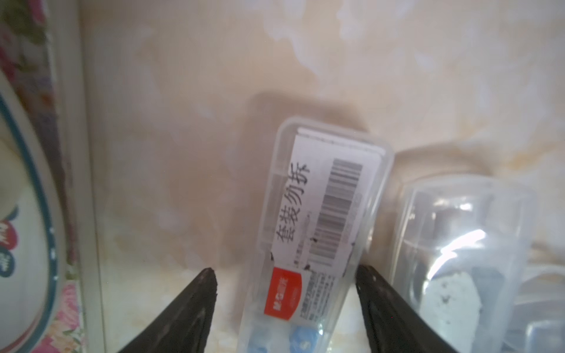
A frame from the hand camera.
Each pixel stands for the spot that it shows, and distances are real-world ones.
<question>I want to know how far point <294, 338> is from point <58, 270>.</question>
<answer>~9.9 centimetres</answer>
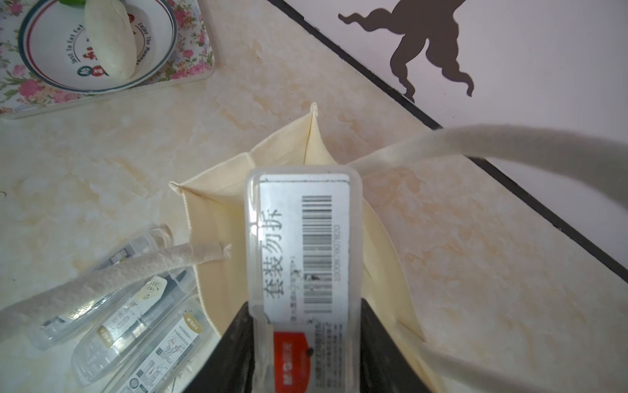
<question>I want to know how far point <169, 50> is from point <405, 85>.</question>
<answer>~38.3 centimetres</answer>
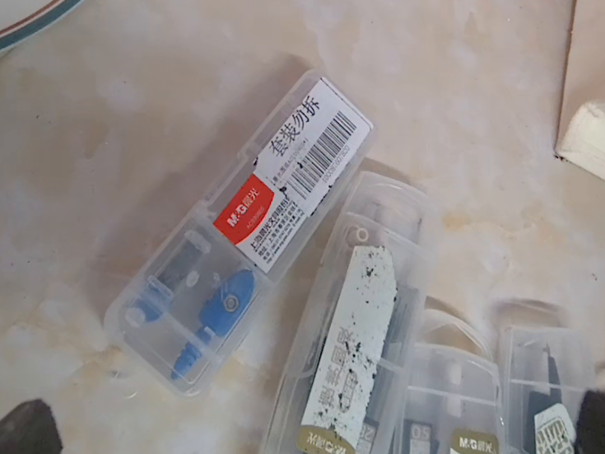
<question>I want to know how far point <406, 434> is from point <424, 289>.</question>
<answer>~5.1 centimetres</answer>
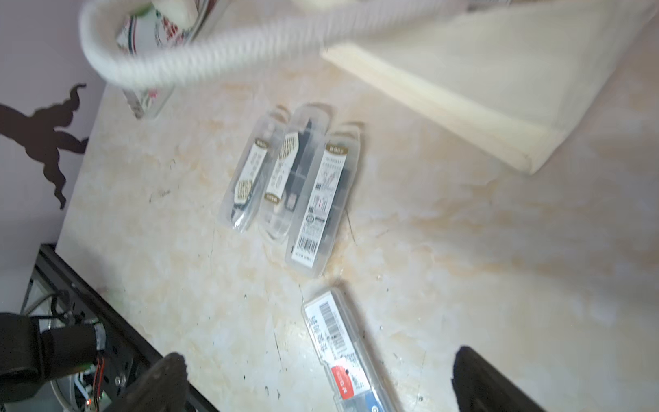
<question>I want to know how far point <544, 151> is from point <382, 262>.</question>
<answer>~14.5 centimetres</answer>
